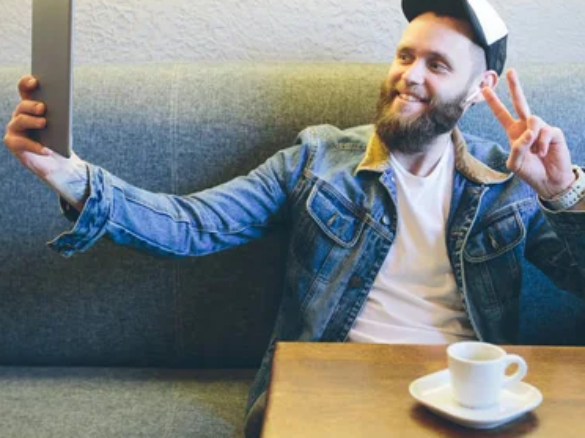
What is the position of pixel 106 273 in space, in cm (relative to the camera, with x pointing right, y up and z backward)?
(-36, -11, -173)

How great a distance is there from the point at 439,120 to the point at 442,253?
0.23m

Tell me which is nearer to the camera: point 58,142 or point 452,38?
point 58,142

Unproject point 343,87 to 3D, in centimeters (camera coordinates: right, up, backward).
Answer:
(10, 26, -173)

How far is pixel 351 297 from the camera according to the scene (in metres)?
1.51

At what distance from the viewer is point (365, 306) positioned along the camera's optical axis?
5.01 feet

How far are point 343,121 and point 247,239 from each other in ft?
1.03

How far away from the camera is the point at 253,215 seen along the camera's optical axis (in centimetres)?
156

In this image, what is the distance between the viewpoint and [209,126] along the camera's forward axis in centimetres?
171

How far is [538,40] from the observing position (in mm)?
1906

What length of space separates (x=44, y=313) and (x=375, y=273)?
26.5 inches

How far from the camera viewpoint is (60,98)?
3.76ft

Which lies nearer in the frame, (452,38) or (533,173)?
(533,173)

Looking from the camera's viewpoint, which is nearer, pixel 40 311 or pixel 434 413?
pixel 434 413

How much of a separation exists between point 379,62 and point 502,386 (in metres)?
1.07

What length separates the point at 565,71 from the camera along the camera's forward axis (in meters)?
1.74

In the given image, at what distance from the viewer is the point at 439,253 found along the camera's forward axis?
5.01ft

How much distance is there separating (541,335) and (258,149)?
2.17 ft

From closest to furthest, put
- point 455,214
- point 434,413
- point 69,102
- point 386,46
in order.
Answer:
point 434,413 < point 69,102 < point 455,214 < point 386,46

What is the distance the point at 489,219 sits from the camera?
1507 millimetres

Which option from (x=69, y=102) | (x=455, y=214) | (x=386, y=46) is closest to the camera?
(x=69, y=102)

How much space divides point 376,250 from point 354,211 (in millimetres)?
78

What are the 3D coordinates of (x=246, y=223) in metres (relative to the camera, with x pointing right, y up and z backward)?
(-0.08, -0.01, -1.55)
